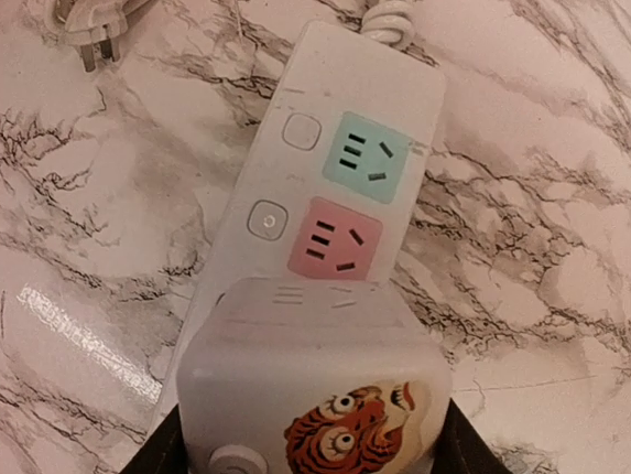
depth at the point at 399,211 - 17 centimeters
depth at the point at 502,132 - 21 centimeters
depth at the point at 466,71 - 21 centimeters
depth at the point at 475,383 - 20 centimeters
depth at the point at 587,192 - 22 centimeters
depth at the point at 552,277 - 21 centimeters
